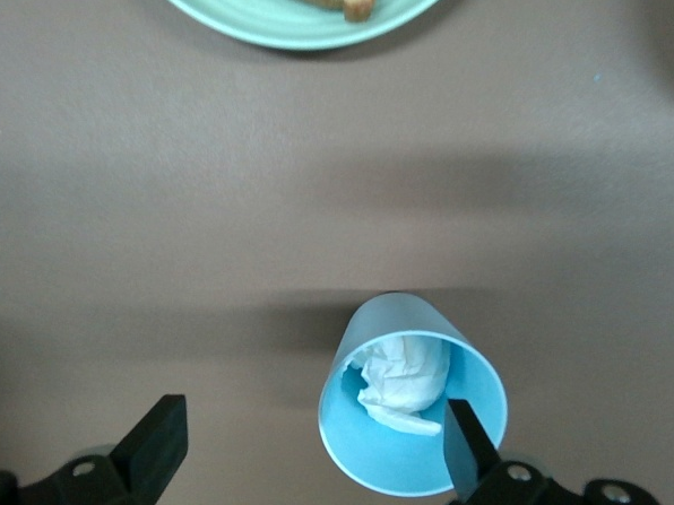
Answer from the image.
estimated depth of the spot at pixel 340,442 (centimeters): 19.3
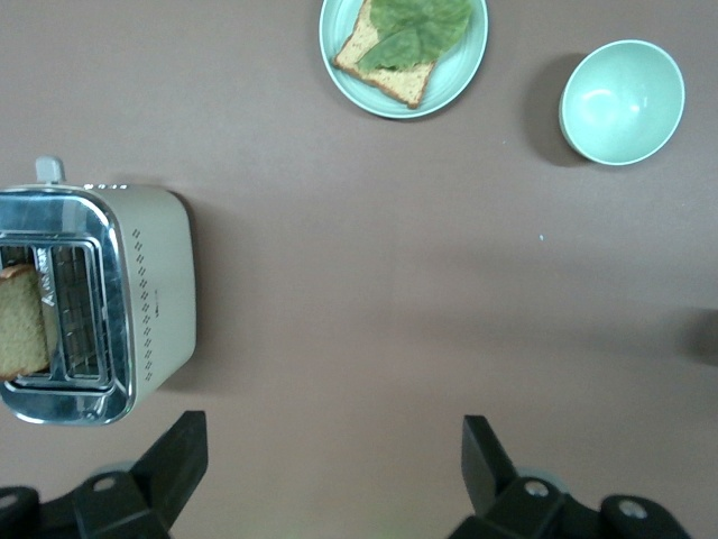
estimated depth of the spot at pixel 171,518 (centimeters): 12.6
